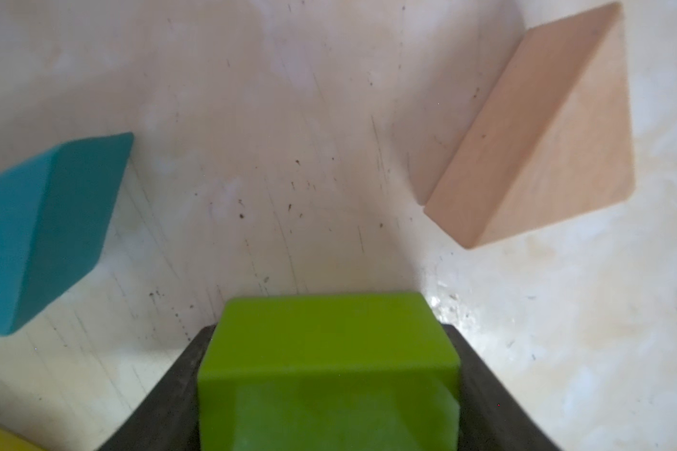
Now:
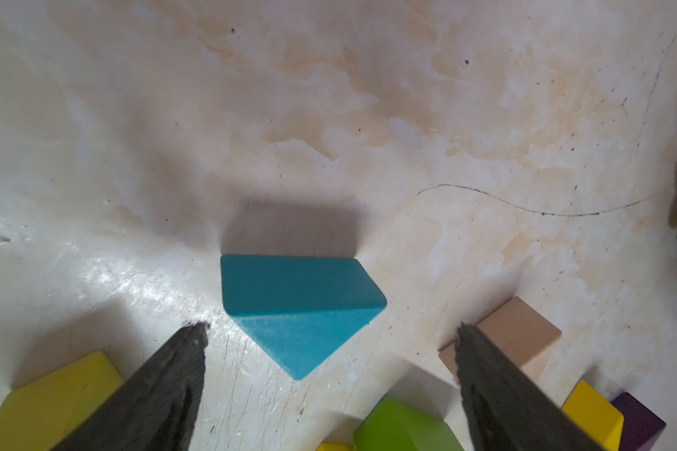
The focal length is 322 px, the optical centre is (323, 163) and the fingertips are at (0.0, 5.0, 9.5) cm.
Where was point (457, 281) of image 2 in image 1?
[363, 73]
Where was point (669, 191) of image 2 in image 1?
out of view
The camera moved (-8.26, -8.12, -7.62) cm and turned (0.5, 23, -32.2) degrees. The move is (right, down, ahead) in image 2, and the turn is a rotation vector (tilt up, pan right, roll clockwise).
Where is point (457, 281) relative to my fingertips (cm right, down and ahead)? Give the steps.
Same point in image 1: (363, 73)
Lens distortion: small
With the camera's turn undone = (363, 73) rotated by (-0.5, -23, 32.2) degrees = (280, 75)
Disparity in y = 75 - 281 = -206 px
Pixels from centre = 75 - 163 = -88 px
Depth = (focal length * move down - pixels from centre * move ahead) / disparity = (322 * (-8.12) - (-88) * (-7.62)) / (-206) = (-2614.64 - 670.56) / (-206) = -3285.2 / (-206) = 15.9 cm
Right of the camera ≈ 6.6 cm
Down from the camera ≈ 5.4 cm
From the fingertips = (right, down, depth) - fingertips = (6.6, 5.4, 15.9) - (0.0, 5.0, 9.5) = (6.6, 0.4, 6.4) cm
Between the fingers? no
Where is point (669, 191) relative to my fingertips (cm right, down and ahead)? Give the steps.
Same point in image 1: out of view, so can't triangulate
Depth by eye ≈ 21.7 cm
Right of the camera = (x - centre x) * depth / focal length = (669 - 323) * 21.7 / 322 = 23.3 cm
Down from the camera = (y - centre y) * depth / focal length = (191 - 163) * 21.7 / 322 = 1.9 cm
From the fingertips = (right, down, depth) - fingertips = (23.3, 1.9, 21.7) - (0.0, 5.0, 9.5) = (23.3, -3.1, 12.2) cm
Between the fingers? no
